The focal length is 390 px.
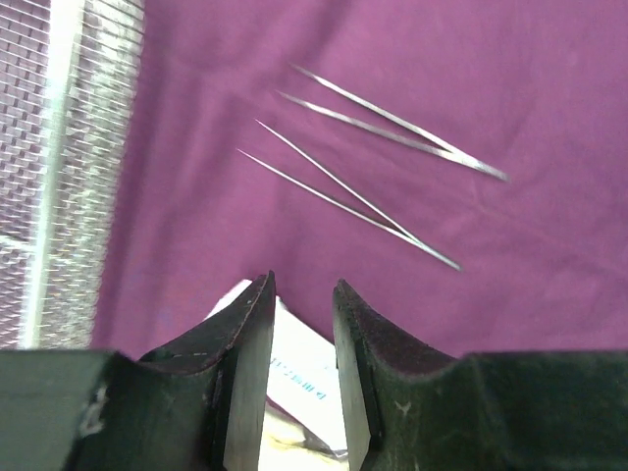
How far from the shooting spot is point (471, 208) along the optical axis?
198mm

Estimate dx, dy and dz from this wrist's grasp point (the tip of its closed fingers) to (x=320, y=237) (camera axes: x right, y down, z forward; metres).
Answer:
(0.009, -0.019, 0.059)

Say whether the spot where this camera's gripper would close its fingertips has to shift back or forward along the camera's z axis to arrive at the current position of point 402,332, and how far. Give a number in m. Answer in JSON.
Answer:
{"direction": "back", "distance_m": 0.057}

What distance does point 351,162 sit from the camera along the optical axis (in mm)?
194

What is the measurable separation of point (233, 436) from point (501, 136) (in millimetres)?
179

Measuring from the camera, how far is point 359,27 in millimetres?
175

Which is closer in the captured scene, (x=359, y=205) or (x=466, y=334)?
(x=359, y=205)

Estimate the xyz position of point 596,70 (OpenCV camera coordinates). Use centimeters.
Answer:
(13.2, -7.6, 17.3)

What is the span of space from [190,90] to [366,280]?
0.440 ft

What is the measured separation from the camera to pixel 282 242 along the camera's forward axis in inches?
8.29

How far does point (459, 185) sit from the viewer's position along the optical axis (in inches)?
7.65

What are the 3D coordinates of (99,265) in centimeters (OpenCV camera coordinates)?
(-12.0, 1.6, 22.2)

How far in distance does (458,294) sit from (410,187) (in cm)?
6.8

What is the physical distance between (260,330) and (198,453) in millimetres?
51

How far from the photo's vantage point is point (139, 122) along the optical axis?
19.4 cm

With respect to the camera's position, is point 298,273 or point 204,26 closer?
point 204,26

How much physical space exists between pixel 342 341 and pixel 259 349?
2.4 centimetres

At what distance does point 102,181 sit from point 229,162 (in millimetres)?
71

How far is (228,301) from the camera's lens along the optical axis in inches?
8.71

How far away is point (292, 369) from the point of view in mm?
227

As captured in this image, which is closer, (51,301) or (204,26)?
(204,26)

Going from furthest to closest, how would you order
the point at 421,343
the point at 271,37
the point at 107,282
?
the point at 107,282
the point at 271,37
the point at 421,343

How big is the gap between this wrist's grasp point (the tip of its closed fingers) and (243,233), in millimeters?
72

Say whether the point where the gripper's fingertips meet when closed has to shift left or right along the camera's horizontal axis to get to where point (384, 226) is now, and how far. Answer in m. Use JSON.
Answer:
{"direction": "right", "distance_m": 0.043}

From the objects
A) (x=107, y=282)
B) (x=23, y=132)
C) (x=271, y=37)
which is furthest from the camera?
(x=107, y=282)

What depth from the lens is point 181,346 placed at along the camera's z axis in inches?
3.16

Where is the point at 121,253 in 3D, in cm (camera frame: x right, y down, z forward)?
(-10.6, 0.9, 21.9)
